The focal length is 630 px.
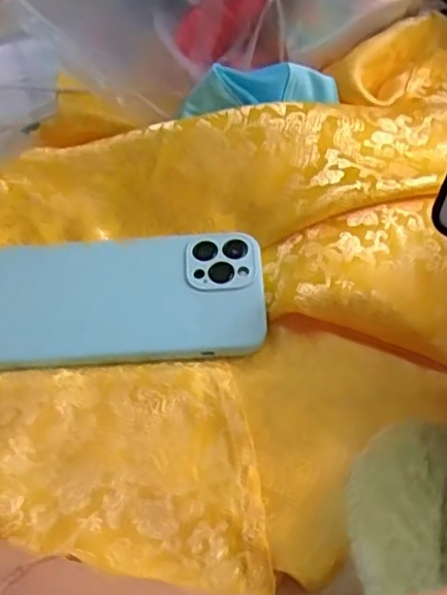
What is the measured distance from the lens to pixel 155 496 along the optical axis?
299mm

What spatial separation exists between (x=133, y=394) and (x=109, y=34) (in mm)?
261

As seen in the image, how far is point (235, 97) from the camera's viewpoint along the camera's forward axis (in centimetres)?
41.7

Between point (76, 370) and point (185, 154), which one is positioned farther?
point (185, 154)

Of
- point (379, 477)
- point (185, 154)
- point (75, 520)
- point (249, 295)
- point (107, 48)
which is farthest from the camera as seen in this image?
point (107, 48)

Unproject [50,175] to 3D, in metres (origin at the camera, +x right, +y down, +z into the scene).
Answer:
(-0.109, -0.076, 0.409)

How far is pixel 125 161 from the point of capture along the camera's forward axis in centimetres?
40.6

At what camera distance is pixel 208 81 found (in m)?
0.414

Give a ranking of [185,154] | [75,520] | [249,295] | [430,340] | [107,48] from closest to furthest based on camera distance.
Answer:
[75,520] < [430,340] < [249,295] < [185,154] < [107,48]

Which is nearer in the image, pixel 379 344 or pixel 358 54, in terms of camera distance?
pixel 379 344

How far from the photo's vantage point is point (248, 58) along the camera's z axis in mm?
420

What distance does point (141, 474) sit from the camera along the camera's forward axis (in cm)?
30.6

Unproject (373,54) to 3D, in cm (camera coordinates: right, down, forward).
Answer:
(10.3, -16.7, 44.7)

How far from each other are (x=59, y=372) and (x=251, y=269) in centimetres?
12.3

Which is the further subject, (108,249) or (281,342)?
(108,249)

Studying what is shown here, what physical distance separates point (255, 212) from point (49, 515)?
209 millimetres

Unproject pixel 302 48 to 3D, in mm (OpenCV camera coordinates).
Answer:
(55, -169, 446)

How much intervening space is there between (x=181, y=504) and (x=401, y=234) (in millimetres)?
198

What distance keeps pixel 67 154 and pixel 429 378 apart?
0.260 meters

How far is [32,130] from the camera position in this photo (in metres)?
0.479

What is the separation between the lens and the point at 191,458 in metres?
0.313

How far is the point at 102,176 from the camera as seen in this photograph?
0.405 meters

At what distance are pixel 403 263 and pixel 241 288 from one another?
0.094 m
